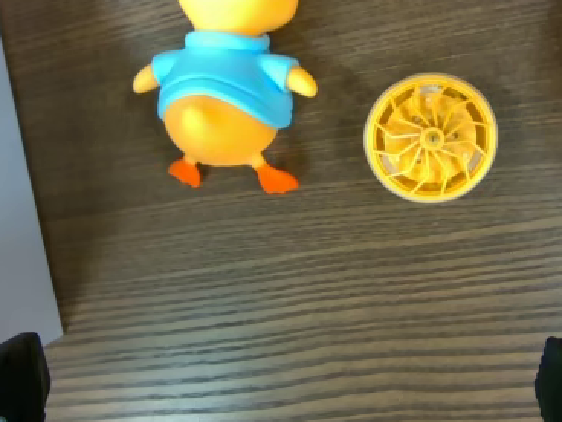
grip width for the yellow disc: 2.0 inches.
